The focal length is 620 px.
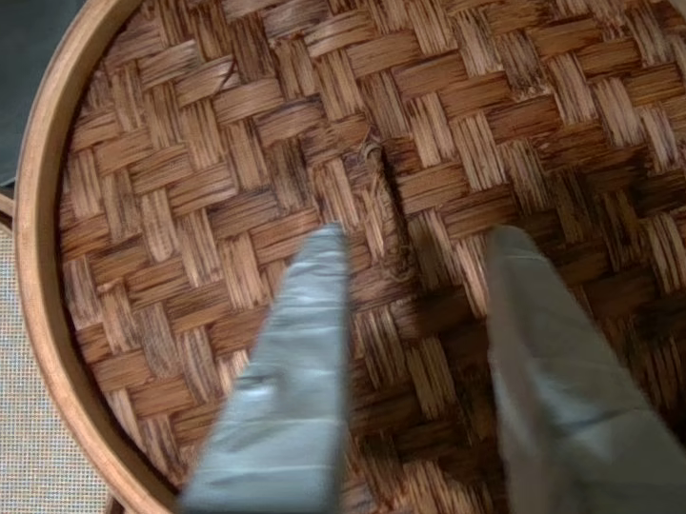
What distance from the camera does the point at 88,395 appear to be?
0.221 m

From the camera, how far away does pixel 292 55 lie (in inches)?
8.52

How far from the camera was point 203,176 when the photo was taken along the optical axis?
0.218m

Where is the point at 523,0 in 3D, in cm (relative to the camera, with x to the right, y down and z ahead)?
(6.3, -9.0, 21.0)

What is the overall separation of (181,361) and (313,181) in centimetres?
7.8

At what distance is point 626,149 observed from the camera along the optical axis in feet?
0.661

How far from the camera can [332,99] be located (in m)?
0.212

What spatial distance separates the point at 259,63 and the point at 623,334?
155 millimetres

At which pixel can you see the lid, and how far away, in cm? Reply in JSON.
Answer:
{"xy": [403, 93], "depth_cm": 20.9}

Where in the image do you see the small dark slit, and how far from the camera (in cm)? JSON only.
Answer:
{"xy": [392, 188], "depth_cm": 20.6}

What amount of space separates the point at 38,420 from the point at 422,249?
10.26 inches

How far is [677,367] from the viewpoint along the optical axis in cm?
19.7

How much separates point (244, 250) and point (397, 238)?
5.3 centimetres

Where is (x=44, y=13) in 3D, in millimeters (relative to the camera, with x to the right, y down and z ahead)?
(-206, -168, 429)

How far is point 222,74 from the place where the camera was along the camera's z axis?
220 millimetres

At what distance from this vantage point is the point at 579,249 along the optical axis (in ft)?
0.653
